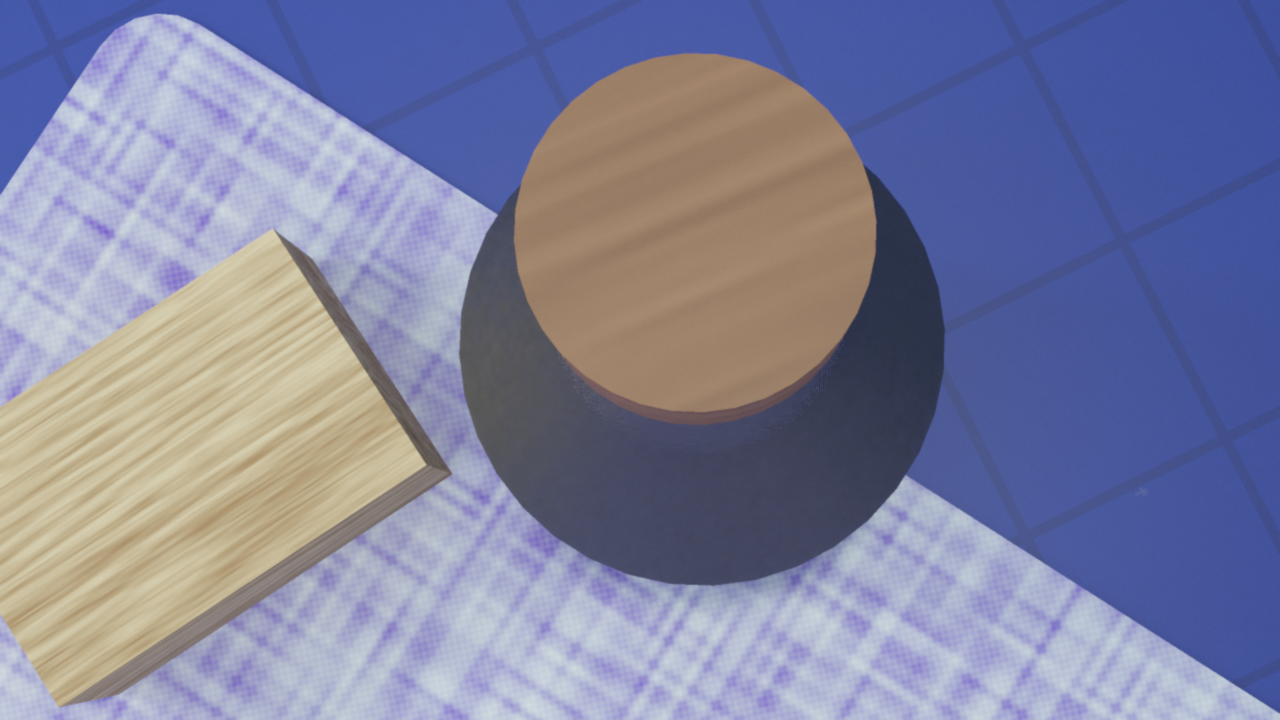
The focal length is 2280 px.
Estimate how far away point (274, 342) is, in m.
0.383
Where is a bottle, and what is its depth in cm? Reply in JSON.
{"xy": [701, 325], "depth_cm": 18.8}
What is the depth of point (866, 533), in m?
0.415
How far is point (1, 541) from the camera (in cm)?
38.2
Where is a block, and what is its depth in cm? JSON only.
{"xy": [195, 469], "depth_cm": 38.2}
